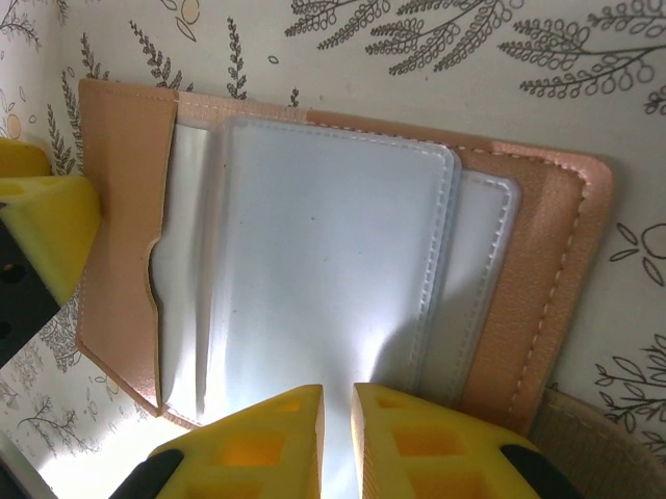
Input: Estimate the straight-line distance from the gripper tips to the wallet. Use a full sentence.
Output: Measured at the fingertips, my distance to the wallet is 5.3 centimeters.
